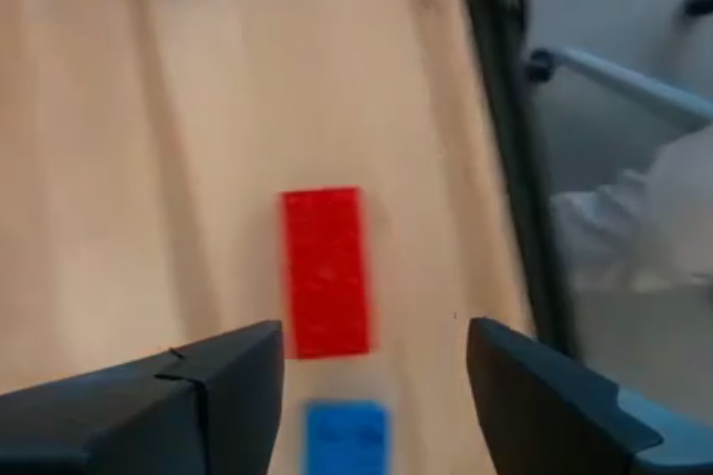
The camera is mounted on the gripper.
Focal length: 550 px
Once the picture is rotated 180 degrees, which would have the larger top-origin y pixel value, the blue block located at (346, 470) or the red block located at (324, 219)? The red block
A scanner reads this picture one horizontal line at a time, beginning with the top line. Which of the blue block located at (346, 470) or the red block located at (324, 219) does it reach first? The red block
